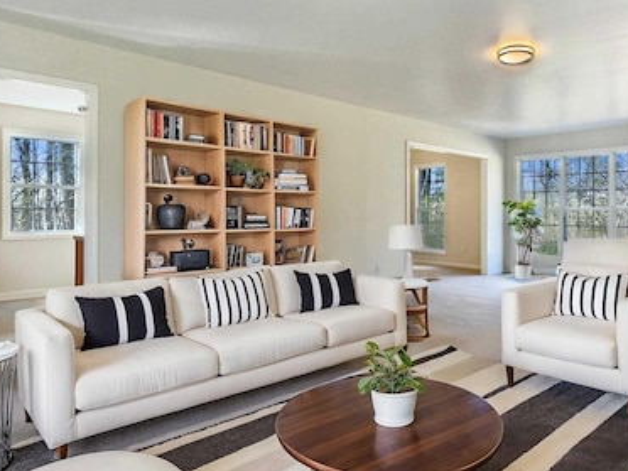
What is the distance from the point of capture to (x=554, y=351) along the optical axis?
109 inches

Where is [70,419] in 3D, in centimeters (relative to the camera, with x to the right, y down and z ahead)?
(-104, 78, 240)

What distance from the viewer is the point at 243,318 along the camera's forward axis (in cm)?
326

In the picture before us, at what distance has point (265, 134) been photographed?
15.6 feet

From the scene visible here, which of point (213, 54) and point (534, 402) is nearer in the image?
point (534, 402)

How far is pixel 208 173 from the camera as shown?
15.2 feet

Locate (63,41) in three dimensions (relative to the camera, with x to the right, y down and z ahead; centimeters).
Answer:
(-191, -152, 397)

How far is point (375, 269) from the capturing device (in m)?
6.31

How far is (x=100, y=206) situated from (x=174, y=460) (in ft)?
8.10

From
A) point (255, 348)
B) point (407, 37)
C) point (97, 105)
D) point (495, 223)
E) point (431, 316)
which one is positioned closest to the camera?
point (255, 348)

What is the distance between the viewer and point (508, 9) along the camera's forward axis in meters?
2.86

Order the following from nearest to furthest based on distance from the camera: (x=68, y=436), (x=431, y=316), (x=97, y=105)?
(x=68, y=436), (x=97, y=105), (x=431, y=316)

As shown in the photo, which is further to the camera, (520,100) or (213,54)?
(520,100)

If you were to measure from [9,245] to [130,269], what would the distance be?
3148 millimetres

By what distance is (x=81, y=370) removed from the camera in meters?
2.49

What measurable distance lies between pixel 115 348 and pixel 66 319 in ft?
0.99

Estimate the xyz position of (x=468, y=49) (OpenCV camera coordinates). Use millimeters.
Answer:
(1235, -1484, 3671)

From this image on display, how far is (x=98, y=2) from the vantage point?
127 inches

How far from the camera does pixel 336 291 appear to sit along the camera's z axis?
3.60 metres

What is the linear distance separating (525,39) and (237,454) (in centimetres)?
323

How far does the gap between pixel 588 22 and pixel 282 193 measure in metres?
3.10

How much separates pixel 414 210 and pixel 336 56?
5.85m
